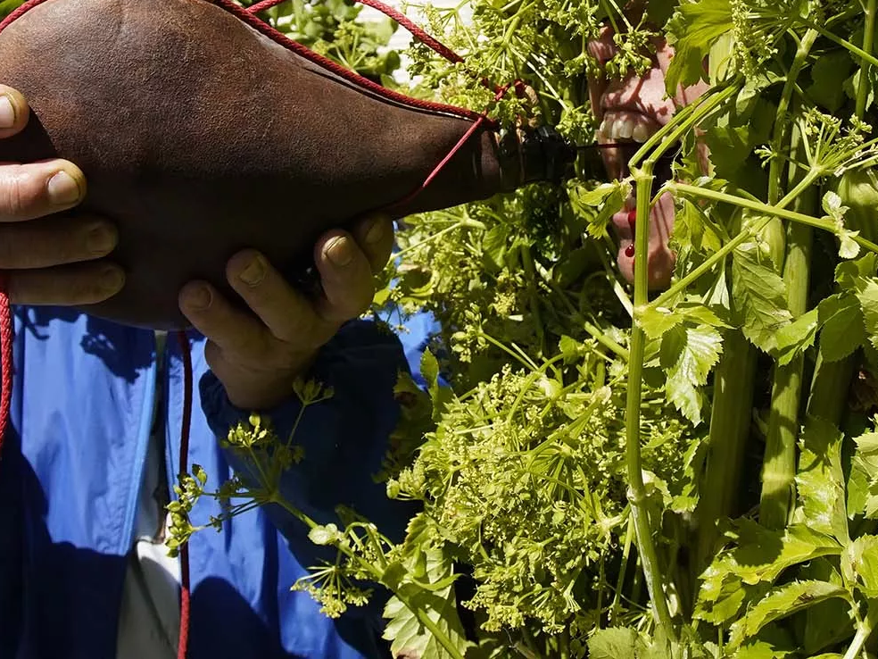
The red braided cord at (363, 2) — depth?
Maybe 600 mm.

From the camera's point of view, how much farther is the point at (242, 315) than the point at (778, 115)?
114 mm more distance.

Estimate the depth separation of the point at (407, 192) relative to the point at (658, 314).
Roughly 126 mm.

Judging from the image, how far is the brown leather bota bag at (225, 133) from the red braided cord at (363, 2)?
Approximately 118 mm.

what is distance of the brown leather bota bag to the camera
The camera is 525 mm from the brown leather bota bag.

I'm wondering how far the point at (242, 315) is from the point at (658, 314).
Best guess: 225 mm.

